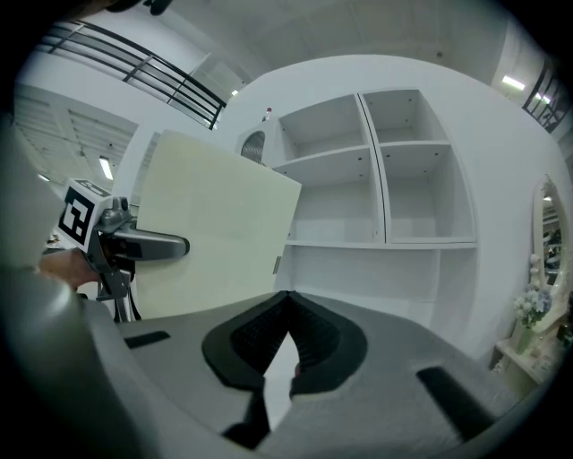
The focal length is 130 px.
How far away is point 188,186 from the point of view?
5.80 inches

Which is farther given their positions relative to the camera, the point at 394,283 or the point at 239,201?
the point at 394,283

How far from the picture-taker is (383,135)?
0.544 meters

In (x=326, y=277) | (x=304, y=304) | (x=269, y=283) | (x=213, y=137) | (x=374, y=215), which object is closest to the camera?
(x=304, y=304)

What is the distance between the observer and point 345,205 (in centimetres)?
61.3

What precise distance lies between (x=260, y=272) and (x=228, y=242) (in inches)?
2.93

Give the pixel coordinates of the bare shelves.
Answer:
(376,242)

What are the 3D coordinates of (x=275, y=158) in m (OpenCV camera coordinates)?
(-0.065, -0.300, 0.577)

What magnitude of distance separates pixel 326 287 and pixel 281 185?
22.14 inches

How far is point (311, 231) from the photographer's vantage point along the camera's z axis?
67.9 cm

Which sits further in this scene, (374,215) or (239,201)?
(374,215)

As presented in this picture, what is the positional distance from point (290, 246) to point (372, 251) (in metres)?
0.390

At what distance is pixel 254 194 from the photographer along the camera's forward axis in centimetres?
19.6

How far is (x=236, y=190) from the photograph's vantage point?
7.16 inches

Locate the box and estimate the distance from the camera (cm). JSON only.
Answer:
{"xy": [210, 233], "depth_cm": 17.1}

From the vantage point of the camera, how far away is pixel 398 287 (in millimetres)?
447

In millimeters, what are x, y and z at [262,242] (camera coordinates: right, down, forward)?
(-43, 29, 213)

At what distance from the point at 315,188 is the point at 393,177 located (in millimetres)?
388

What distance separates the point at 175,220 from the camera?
144 mm
